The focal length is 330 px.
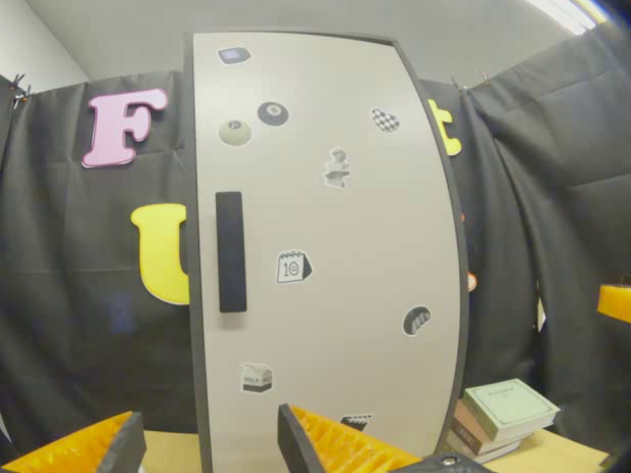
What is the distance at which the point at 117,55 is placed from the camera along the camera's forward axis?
77.22 inches

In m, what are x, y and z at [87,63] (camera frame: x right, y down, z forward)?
(-1.797, -1.783, 1.948)

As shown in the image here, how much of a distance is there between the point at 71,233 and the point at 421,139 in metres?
0.961

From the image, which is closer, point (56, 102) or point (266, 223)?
point (266, 223)

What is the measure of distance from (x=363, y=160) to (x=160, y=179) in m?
0.710

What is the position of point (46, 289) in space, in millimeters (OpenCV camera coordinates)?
(-780, 182, 713)

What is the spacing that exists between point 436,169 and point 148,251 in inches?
30.05

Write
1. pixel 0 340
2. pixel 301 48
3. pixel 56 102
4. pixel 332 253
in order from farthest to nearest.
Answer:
pixel 56 102 > pixel 0 340 > pixel 301 48 > pixel 332 253

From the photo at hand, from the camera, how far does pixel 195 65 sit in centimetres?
44.9

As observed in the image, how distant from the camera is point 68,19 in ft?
4.458

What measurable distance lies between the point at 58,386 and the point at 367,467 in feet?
3.569

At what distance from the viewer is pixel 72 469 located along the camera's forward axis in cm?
6.0

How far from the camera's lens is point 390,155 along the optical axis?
466mm

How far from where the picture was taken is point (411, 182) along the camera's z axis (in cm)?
46.5

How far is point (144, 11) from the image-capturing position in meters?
1.570

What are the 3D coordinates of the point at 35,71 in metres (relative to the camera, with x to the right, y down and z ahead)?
(-1.670, -1.305, 1.272)

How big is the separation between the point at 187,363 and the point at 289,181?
69.3cm

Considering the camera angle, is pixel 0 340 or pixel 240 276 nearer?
pixel 240 276

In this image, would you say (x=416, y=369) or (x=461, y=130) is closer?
(x=416, y=369)

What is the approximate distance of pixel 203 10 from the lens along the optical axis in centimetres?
171.3

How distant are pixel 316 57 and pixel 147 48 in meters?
2.389

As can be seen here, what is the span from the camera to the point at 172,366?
2.606 ft

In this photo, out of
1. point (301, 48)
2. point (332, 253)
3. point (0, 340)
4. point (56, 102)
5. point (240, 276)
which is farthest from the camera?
point (56, 102)
